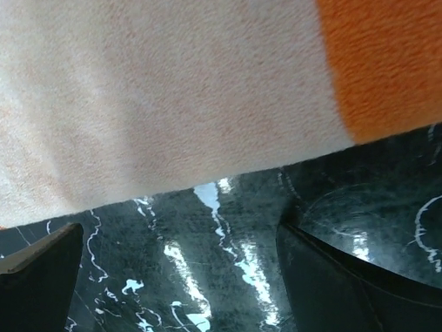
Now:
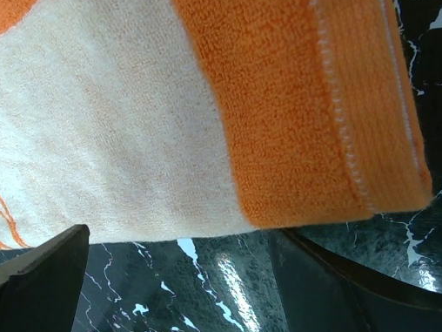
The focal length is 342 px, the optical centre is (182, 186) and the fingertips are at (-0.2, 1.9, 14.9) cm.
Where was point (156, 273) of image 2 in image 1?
[159, 235]
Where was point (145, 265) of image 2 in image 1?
[145, 227]
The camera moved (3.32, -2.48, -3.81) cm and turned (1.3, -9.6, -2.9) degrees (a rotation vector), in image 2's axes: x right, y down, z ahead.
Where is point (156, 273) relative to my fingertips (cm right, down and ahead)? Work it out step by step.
In image 1: (159, 235)
Lens distortion: small
With the camera's turn undone = (159, 235) rotated by (-1.3, 9.6, 2.9) degrees = (214, 243)
Shift in x = 214 - 156 = 58 px
Pixels from centre = 214 - 182 = 32 px
Depth = (focal length × move right - pixels from centre × move ahead) / shift = (342 × 3.32 - 32 × (-3.81)) / 58 = (1135.44 - (-121.92)) / 58 = 1257.36 / 58 = 21.7 cm
Right of the camera = (x - centre x) × depth / focal length = (156 - 182) × 21.7 / 342 = -1.6 cm
Down from the camera = (y - centre y) × depth / focal length = (273 - 186) × 21.7 / 342 = 5.5 cm
From the fingertips = (right, down, depth) - fingertips = (-1.6, 5.5, 21.7) - (-0.2, 1.9, 14.9) = (-1.4, 3.6, 6.8) cm
Between the fingers? no
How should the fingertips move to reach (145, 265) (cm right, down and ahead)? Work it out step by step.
In image 1: (145, 227)
Lens distortion: small
With the camera's turn undone = (145, 227) rotated by (-1.3, 9.6, 2.9) degrees = (200, 234)
Shift in x = 200 - 145 = 55 px
Pixels from centre = 200 - 182 = 18 px
Depth = (focal length × move right - pixels from centre × move ahead) / shift = (342 × 3.32 - 18 × (-3.81)) / 55 = (1135.44 - (-68.58)) / 55 = 1204.02 / 55 = 21.9 cm
Right of the camera = (x - centre x) × depth / focal length = (145 - 182) × 21.9 / 342 = -2.4 cm
Down from the camera = (y - centre y) × depth / focal length = (265 - 186) × 21.9 / 342 = 5.1 cm
From the fingertips = (right, down, depth) - fingertips = (-2.4, 5.1, 21.9) - (-0.2, 1.9, 14.9) = (-2.2, 3.2, 7.0) cm
Between the fingers? no
